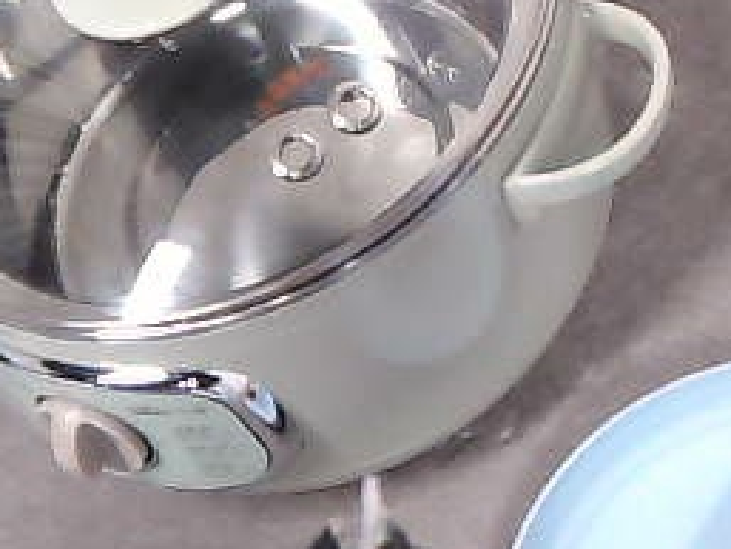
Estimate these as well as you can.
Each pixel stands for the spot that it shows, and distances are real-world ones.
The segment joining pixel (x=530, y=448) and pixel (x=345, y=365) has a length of 10.3 centimeters.
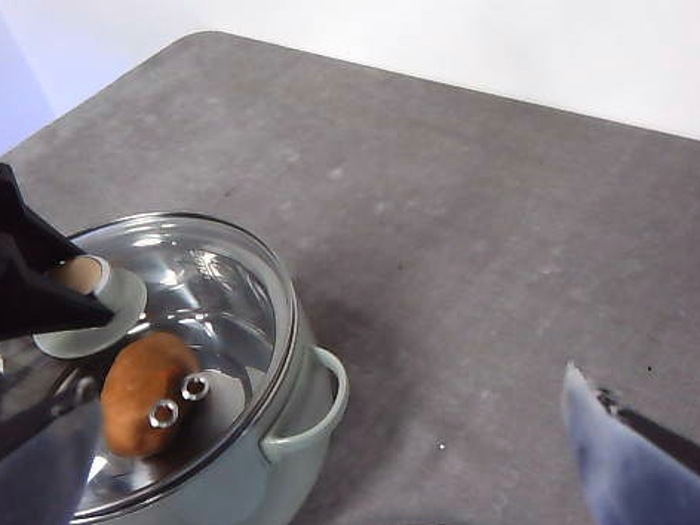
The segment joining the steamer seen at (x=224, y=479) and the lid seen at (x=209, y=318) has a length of 17.5 centimeters.
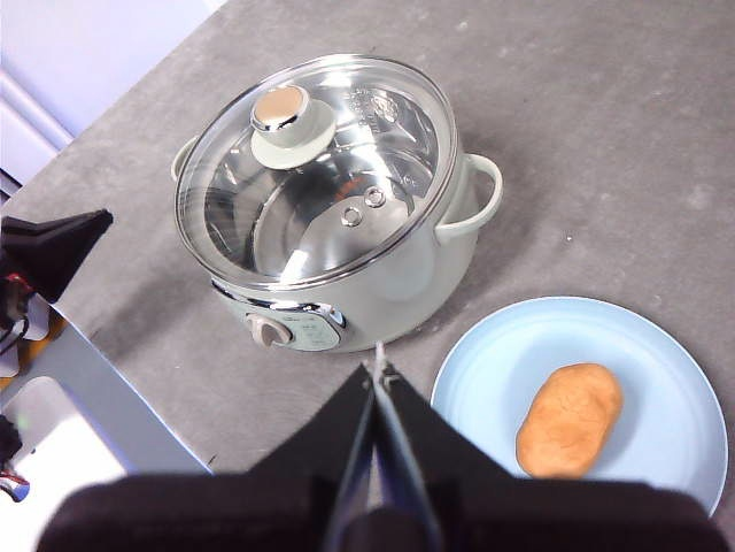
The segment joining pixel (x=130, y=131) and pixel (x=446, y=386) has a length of 60.5 centimeters.
